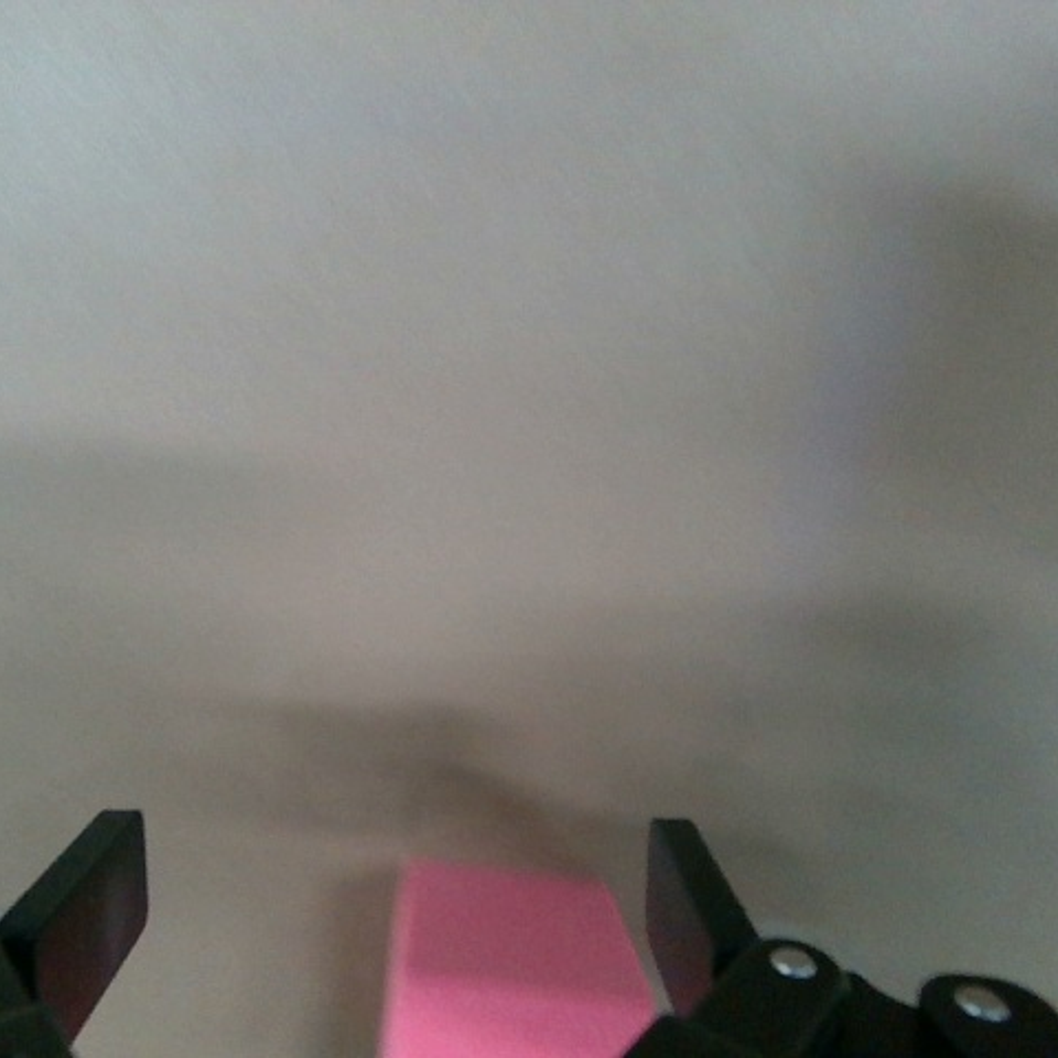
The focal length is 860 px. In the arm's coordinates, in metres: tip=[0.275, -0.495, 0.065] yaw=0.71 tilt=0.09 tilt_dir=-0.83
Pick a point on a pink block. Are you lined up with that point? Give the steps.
Pink block: at (512, 964)
Spot straight below the gripper: (413, 719)
Gap right in the picture ≈ 0.023 m
Gap up in the picture ≈ -0.042 m
Picture right, in the arm's axes = (cos(yaw), sin(yaw)) = (cos(0.71), sin(0.71)) = (0.758, 0.652)
Picture up, in the arm's axes = (-sin(yaw), cos(yaw)) = (-0.652, 0.758)
Move = gap right × picture right + gap up × picture up = 0.023 × (0.758, 0.652) + (-0.042) × (-0.652, 0.758) = (0.045, -0.017) m
New position = tip + move = (0.275, -0.495) + (0.045, -0.017) = (0.320, -0.512) m
Distance to move = √(0.045² + (-0.017)²) = 0.048 m
Lined up (within 0.02 m)? 0.048 ≥ 0.02, so no
